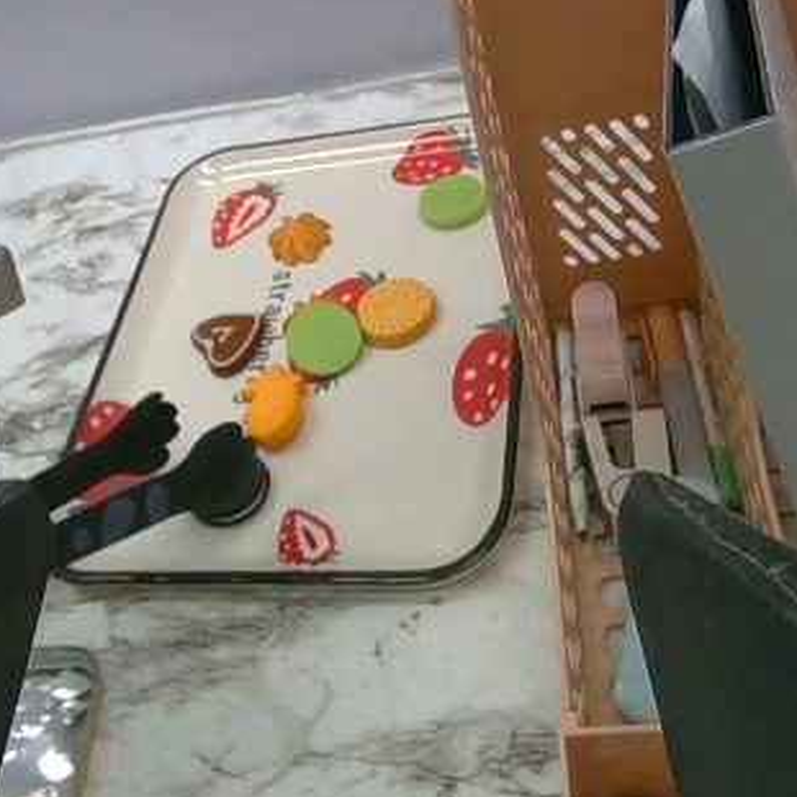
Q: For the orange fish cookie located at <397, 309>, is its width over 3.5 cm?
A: yes
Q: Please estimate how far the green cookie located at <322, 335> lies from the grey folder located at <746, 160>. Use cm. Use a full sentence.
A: The distance of the green cookie located at <322, 335> from the grey folder located at <746, 160> is about 42.8 cm.
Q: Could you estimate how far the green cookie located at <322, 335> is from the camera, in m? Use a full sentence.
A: The distance from the camera to the green cookie located at <322, 335> is 0.595 m.
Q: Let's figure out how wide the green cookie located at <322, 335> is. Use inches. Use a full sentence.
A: Measured across, the green cookie located at <322, 335> comes to 1.9 in.
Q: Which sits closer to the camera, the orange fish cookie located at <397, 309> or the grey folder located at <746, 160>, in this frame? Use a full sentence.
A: In the comparison between the orange fish cookie located at <397, 309> and the grey folder located at <746, 160>, the closer to the camera is the grey folder.
